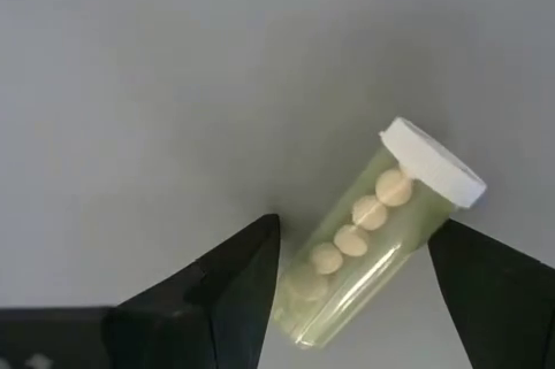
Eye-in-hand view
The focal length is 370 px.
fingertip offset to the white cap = 1 centimetre to the right, 3 centimetres up, 1 centimetre back
